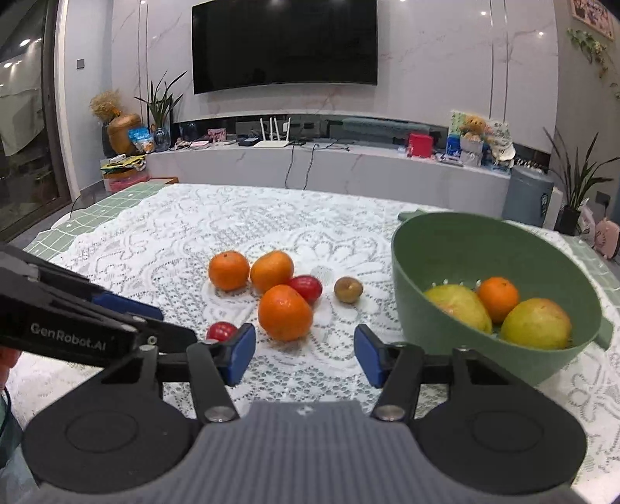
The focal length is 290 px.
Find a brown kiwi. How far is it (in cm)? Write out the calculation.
Position in the image: (348, 289)
Endpoints: (334, 283), (360, 296)
Size in the image = sqrt((360 - 334)^2 + (296 - 283)^2) = 29 px
True size: about 2.8 cm
Distance = focal length * true size / size in the image = 290 * 2.8 / 29 = 28.0 cm
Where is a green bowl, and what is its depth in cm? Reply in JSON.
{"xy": [422, 310], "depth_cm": 16.7}
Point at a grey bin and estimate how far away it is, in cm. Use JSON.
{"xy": [527, 197], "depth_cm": 107.6}
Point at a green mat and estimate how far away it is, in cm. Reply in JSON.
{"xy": [116, 202], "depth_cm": 59.0}
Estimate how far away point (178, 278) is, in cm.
31.9
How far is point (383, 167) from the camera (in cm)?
146.3
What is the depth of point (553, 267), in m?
0.213
